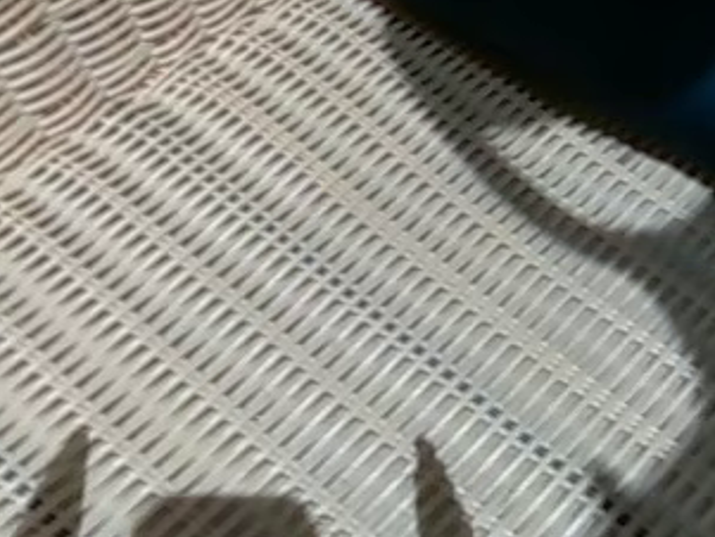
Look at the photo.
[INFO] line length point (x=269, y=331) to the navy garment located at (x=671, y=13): 172 mm.
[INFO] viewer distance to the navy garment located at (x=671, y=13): 318 mm.
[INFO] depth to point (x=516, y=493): 269 mm.
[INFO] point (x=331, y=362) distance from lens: 277 mm.
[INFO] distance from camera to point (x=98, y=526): 243 mm.
